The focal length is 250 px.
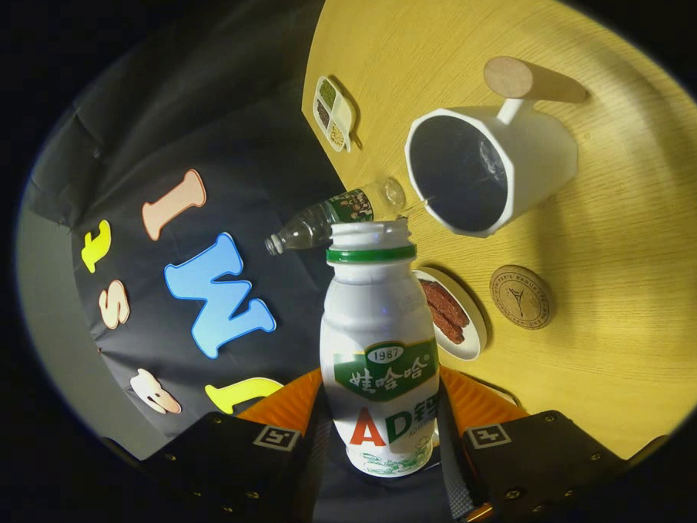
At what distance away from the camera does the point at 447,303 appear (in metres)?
0.379

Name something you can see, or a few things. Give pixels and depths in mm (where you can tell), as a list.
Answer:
- white bottle [379, 350]: 89 mm
- clear plastic bottle [334, 215]
- round brown coaster [521, 296]: 237 mm
- yellow wood worktop [642, 249]
- white cup [490, 169]
- small white tray [333, 113]: 391 mm

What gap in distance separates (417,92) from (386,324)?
0.287 m

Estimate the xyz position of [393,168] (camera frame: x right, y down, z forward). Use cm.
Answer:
(6.5, -16.6, 35.6)

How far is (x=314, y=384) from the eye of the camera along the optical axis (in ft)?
0.370

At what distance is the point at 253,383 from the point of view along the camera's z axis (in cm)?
58.0

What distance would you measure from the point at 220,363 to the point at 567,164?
2.661 feet

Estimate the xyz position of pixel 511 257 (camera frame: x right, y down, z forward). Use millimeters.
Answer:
(180, -5, 233)

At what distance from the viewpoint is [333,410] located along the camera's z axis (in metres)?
0.102

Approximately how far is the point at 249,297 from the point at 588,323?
71.3 cm

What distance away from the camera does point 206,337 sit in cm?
59.0

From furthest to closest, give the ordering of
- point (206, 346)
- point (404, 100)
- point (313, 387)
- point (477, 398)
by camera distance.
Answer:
point (206, 346)
point (404, 100)
point (313, 387)
point (477, 398)

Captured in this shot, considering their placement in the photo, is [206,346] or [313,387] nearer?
[313,387]

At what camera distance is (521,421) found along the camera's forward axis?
0.176 feet

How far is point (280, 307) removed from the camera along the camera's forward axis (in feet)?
2.145

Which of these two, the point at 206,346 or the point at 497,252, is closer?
the point at 497,252

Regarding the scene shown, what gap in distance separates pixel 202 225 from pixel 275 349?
46.9 centimetres

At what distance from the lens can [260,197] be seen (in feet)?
2.317
